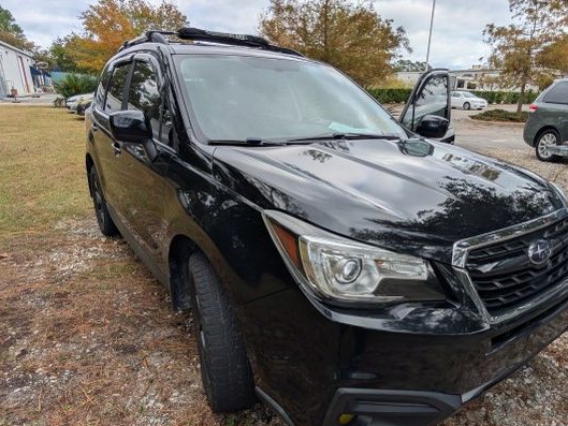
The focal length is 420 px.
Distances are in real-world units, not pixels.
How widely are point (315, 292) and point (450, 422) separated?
4.11 ft

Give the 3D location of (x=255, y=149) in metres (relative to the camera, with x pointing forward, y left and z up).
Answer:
(2.06, 0.14, 0.31)

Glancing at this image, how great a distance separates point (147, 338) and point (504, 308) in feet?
7.23

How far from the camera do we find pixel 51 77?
2967 inches

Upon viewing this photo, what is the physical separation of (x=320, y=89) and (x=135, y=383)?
221 cm

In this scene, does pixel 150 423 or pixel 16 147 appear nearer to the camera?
pixel 150 423

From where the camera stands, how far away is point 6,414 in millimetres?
2175

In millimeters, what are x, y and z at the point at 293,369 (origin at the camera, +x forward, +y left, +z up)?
(1500, -36, -569)

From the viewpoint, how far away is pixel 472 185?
1.82m

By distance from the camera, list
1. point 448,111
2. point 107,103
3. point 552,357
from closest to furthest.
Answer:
point 552,357
point 107,103
point 448,111

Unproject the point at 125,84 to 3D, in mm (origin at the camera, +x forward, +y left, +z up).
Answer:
(3364, 1249, 1013)

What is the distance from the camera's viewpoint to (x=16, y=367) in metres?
2.53

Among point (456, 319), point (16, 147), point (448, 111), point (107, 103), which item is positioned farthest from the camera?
point (16, 147)

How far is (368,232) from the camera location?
1449mm

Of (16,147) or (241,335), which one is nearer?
(241,335)

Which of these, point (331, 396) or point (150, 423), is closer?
point (331, 396)

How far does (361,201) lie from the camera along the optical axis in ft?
5.17

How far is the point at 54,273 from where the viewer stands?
12.4 ft

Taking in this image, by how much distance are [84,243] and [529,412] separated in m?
4.16

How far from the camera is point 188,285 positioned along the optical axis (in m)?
2.25

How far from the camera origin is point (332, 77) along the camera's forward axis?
3.18 meters

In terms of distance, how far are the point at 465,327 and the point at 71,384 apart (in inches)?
84.7

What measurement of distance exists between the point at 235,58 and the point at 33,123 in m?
17.1
